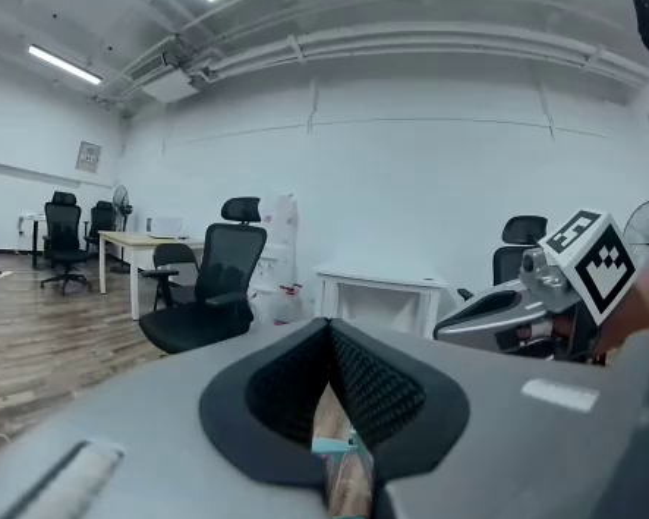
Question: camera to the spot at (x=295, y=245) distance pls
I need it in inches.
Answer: About 85.4 in.

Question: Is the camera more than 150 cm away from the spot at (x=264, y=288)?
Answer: yes

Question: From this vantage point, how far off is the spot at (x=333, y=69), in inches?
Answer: Looks like 73.7 in.

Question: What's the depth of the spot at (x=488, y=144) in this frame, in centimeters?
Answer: 154.3 cm.

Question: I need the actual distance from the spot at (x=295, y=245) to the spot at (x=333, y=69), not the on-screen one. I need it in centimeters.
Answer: Roughly 199.7 cm in a straight line.

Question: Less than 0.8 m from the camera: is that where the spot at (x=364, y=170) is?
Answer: no

